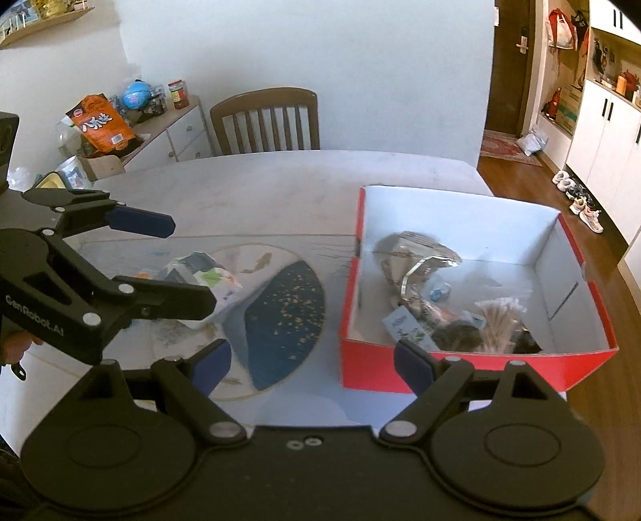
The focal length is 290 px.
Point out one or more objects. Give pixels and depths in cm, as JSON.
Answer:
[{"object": "silvery foil pack", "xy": [421, 257], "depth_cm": 31.0}, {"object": "patterned mat", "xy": [281, 313], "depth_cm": 35.7}]

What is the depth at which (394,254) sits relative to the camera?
0.329m

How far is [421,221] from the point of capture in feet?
1.129

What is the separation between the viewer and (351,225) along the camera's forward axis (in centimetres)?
45.1

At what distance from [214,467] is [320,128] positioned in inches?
51.24

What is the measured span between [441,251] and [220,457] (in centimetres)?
31.1

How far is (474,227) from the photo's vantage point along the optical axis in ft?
1.086

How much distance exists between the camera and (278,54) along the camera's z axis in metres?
0.938

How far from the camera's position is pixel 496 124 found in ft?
7.136

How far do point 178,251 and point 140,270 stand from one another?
0.265 feet

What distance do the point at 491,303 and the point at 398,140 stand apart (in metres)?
1.093

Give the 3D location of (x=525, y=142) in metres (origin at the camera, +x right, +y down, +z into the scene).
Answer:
(1.899, -1.173, 1.955)

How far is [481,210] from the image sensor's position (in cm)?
31.3

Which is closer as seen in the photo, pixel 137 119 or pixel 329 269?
pixel 329 269

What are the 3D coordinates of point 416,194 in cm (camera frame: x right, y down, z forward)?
(12.1, -9.3, 32.1)

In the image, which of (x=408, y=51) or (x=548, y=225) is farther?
(x=408, y=51)

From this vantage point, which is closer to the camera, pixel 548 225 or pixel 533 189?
pixel 548 225

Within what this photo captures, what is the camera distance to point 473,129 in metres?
1.056
